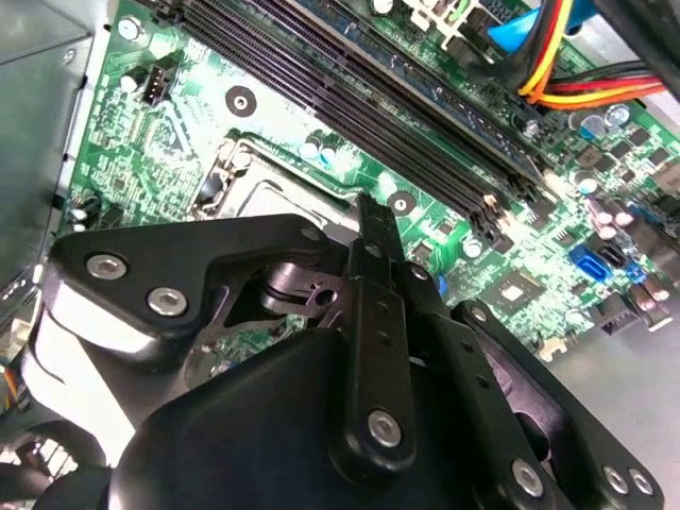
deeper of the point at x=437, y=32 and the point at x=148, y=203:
the point at x=148, y=203
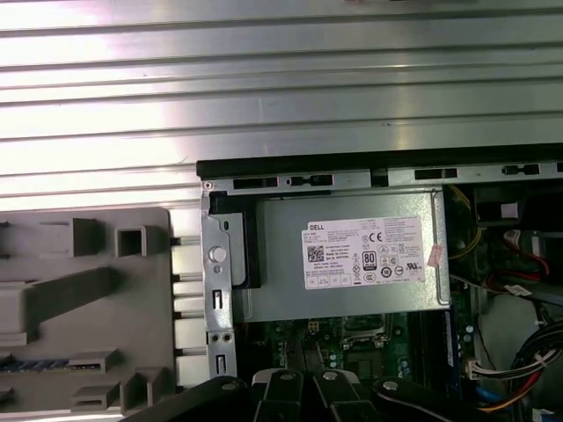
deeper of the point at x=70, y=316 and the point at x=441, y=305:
the point at x=70, y=316
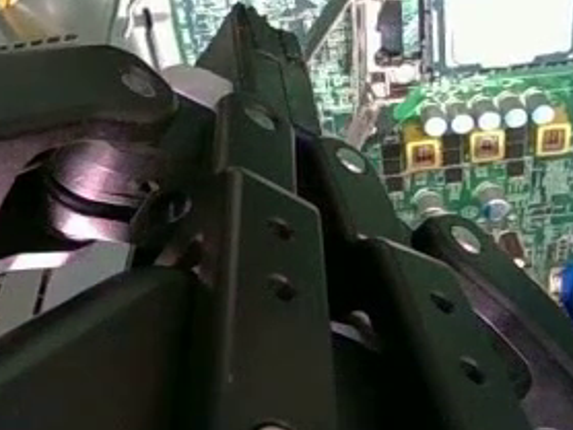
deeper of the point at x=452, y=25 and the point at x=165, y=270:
the point at x=452, y=25
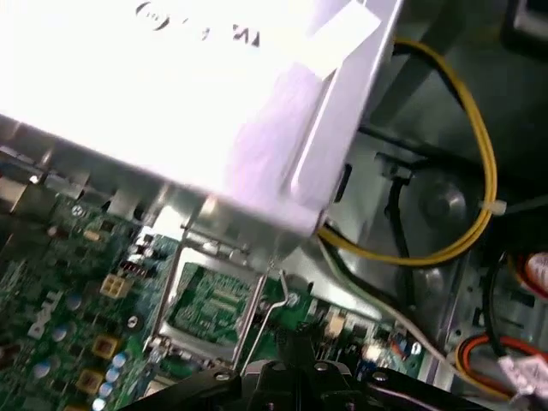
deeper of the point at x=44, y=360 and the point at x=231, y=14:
the point at x=44, y=360
